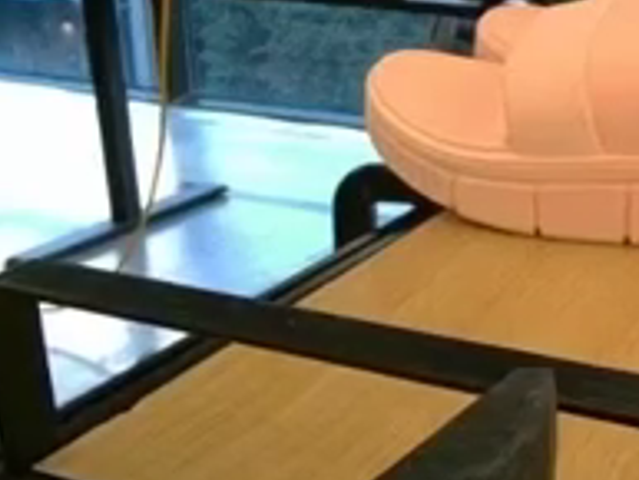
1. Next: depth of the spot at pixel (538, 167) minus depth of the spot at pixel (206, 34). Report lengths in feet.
-11.5 feet
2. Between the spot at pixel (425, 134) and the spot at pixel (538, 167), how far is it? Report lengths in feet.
0.1 feet
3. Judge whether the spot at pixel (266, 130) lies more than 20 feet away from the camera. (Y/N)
N
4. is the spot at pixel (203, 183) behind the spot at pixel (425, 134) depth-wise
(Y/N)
Y
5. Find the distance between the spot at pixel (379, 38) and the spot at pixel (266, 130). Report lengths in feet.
1.8 feet
